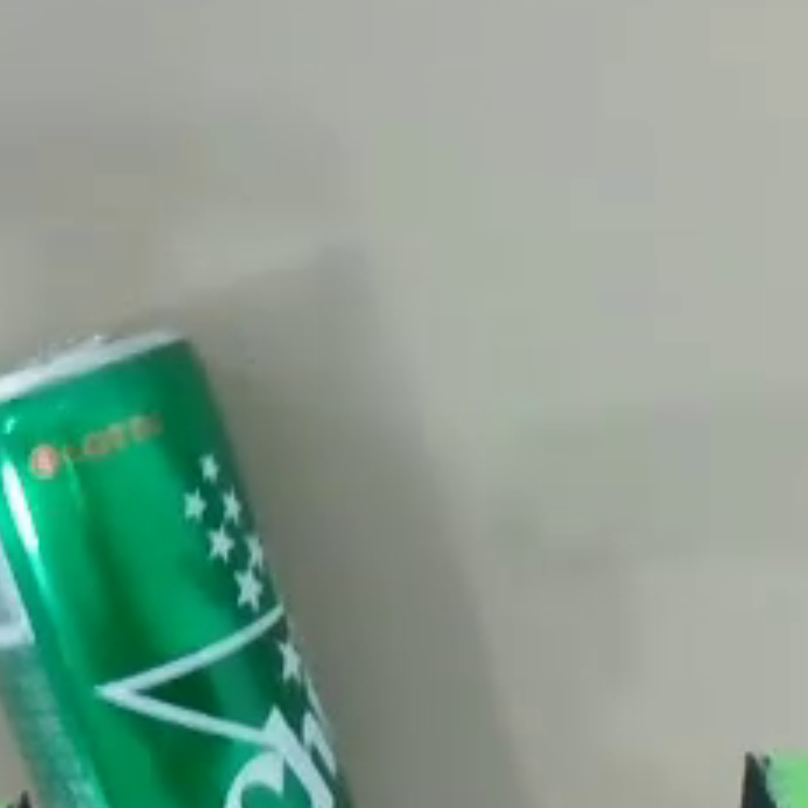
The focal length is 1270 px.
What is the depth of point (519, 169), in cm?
23.4
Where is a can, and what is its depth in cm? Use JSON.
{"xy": [82, 473], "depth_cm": 18.4}
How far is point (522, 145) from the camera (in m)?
0.234
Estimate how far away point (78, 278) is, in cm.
23.0
